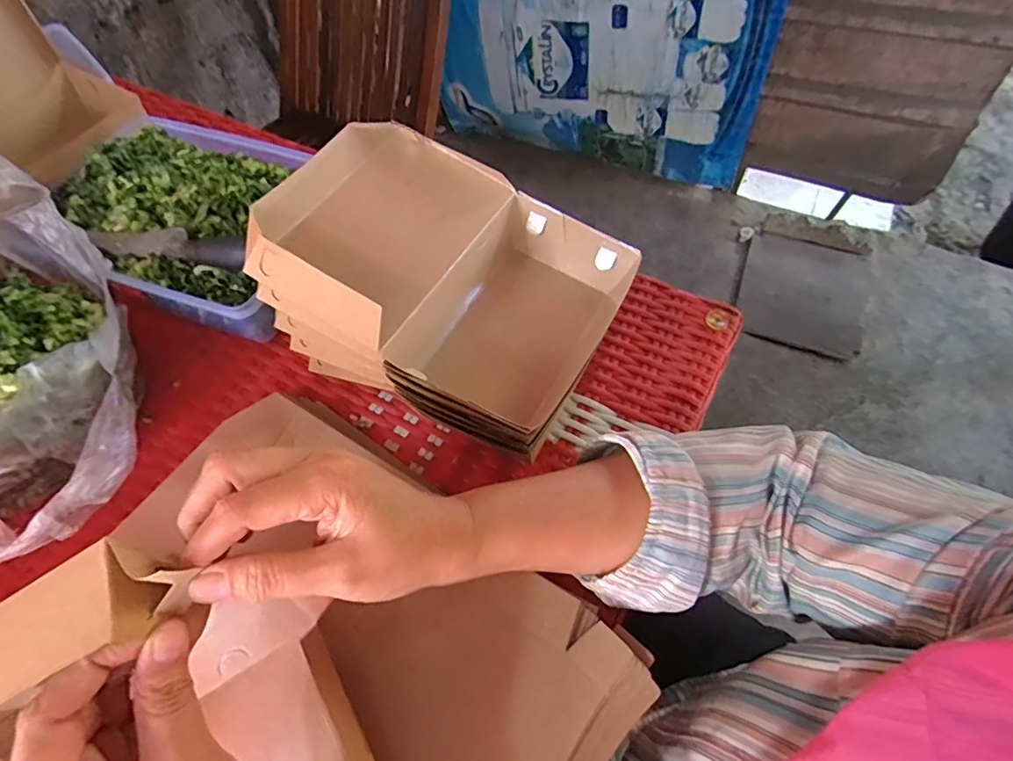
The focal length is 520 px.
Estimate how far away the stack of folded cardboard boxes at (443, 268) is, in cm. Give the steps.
Edge pixels: (244, 270), (631, 426)
Physical span ≈ 30.6 cm
Span in pixels = sqrt((631 - 244)^2 + (426 - 270)^2) = 417 px
Depth = focal length * physical span / span in pixels = 520 * 30.6 / 417 = 38.2 cm
